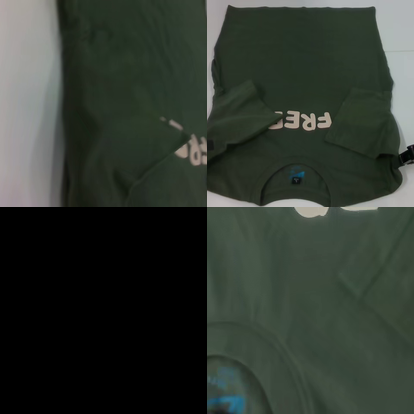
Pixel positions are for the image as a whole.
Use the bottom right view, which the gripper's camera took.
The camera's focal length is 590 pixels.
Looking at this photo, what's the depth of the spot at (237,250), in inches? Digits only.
14.1
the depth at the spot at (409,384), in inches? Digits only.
10.0
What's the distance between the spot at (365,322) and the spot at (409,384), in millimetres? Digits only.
40
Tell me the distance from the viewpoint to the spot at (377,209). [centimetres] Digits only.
28.7
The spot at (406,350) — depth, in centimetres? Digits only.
25.9
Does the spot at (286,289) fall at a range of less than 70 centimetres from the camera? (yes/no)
Yes.
